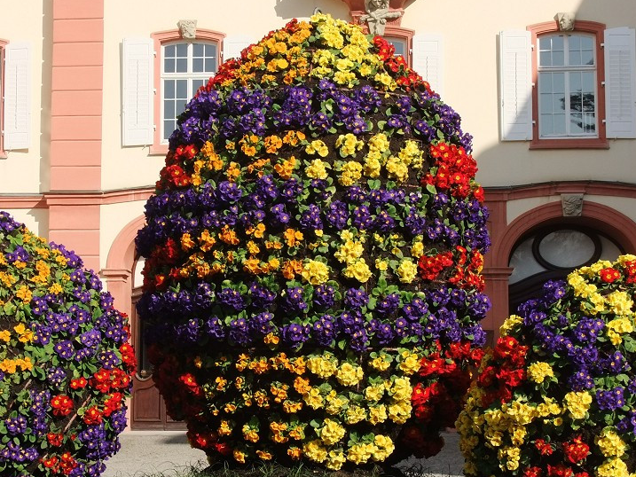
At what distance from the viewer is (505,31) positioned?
612 inches

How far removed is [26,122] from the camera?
15965 millimetres

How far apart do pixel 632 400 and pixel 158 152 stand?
36.8 feet

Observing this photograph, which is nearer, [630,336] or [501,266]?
[630,336]

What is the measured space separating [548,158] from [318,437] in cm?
1048

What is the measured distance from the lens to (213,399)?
5.73 m

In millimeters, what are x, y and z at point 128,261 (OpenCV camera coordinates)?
(-2551, 304, 15732)

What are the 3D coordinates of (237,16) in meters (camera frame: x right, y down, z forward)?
(-1.09, -3.01, 15.86)

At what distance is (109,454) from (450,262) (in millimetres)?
2024

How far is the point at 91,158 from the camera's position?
1566 centimetres

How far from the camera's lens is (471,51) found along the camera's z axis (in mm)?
15631

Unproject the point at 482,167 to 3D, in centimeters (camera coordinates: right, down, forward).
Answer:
(218, -95, 1554)

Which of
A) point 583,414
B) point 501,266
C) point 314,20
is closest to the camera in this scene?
point 583,414

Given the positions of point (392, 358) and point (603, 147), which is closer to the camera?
point (392, 358)

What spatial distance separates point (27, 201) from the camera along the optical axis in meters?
15.9

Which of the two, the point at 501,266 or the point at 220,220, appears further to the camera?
the point at 501,266

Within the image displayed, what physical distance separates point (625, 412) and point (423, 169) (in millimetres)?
1604

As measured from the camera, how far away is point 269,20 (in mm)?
15866

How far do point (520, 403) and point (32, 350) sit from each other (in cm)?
232

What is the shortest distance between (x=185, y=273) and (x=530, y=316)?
65.8 inches

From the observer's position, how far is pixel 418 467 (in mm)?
6350

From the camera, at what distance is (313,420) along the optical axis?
5565mm

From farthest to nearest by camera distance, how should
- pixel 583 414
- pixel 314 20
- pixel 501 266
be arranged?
pixel 501 266
pixel 314 20
pixel 583 414
